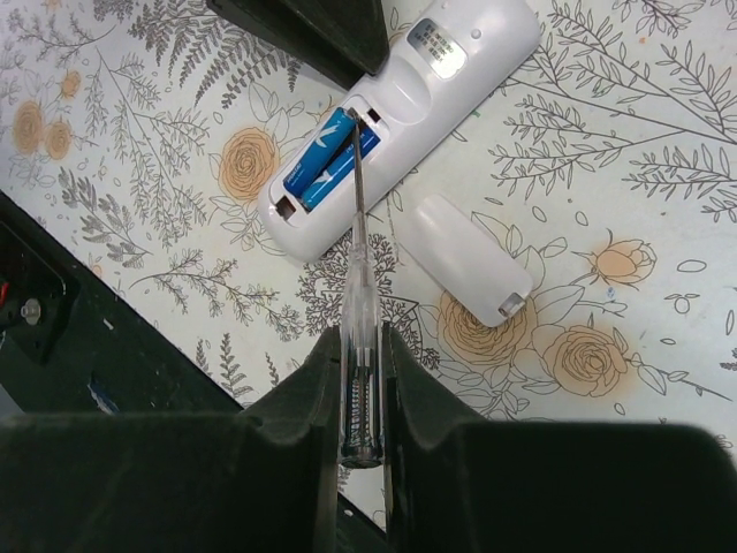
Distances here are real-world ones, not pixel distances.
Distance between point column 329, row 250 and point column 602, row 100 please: 129 millimeters.
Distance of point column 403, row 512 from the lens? 64 millimeters.
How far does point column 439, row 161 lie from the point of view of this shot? 196 millimeters.
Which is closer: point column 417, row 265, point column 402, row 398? Point column 402, row 398.
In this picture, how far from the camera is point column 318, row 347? 124 millimeters.
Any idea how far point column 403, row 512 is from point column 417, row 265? 142 millimeters.
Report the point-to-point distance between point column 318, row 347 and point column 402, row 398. 41 millimeters.
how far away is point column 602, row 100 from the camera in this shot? 168 millimeters.
